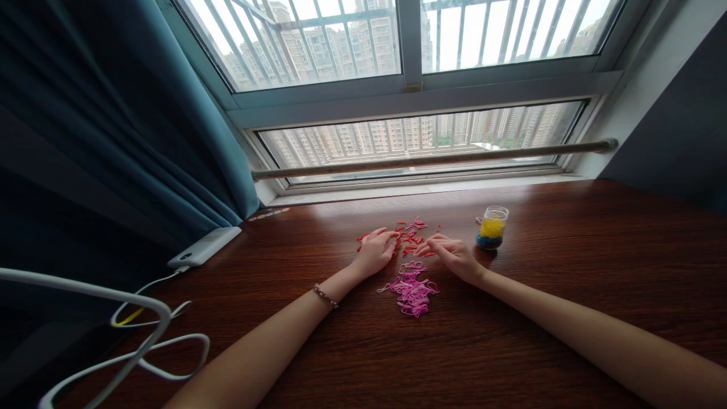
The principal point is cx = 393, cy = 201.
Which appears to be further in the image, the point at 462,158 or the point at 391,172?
the point at 391,172

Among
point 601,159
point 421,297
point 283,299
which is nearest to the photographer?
point 421,297

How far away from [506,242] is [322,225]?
1.575 ft

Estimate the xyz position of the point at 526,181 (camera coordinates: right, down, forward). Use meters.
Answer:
(0.496, -0.101, 0.662)

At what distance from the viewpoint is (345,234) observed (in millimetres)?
467

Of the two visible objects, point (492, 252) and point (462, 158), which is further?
point (462, 158)

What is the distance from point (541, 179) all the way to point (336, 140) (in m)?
1.567

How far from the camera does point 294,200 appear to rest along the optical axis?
690 mm

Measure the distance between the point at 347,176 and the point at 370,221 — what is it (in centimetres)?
35.0

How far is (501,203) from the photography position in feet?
1.772

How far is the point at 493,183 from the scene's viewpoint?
0.668m

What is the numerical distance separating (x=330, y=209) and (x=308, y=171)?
7.04 inches

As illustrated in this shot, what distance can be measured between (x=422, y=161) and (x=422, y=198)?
160 millimetres

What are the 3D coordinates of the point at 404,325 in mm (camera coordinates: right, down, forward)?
(15, 236, 254)

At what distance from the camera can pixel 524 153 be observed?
558mm

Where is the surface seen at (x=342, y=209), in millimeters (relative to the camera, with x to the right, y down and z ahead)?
(-174, 35, 595)

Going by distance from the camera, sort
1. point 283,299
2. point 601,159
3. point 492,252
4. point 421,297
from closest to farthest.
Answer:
1. point 421,297
2. point 283,299
3. point 492,252
4. point 601,159

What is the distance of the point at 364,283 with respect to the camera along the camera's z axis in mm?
322

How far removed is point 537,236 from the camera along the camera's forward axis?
0.387 m

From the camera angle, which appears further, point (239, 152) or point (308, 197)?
point (308, 197)

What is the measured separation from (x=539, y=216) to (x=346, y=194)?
2.018ft

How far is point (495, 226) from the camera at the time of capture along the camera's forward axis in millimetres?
317

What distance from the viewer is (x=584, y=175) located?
63.9 centimetres
